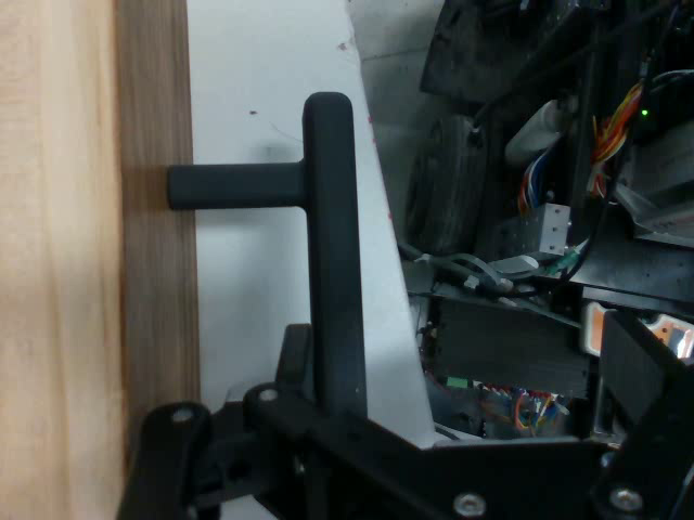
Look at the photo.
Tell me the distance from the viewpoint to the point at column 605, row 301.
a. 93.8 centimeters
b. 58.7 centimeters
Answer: b
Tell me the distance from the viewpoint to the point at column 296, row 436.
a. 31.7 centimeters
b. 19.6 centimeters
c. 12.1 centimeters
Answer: c
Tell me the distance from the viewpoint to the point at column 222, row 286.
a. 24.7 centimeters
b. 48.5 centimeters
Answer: a
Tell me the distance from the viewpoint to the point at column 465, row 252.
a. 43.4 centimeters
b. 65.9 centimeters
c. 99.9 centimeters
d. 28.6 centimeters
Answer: b
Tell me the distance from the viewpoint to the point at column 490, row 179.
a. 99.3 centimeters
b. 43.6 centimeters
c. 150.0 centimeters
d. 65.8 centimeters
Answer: d
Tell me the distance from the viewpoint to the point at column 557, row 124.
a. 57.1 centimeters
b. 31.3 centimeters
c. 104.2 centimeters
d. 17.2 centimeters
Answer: a
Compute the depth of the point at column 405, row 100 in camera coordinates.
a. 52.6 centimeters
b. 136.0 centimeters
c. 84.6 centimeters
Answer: c
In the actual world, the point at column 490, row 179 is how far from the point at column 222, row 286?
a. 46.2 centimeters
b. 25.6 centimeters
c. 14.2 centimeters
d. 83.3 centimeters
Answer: a
